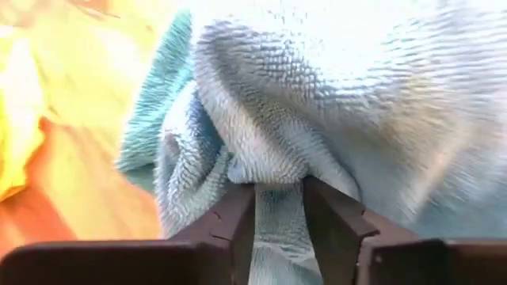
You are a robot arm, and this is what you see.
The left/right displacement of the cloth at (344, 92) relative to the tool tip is 1.6 cm to the right.
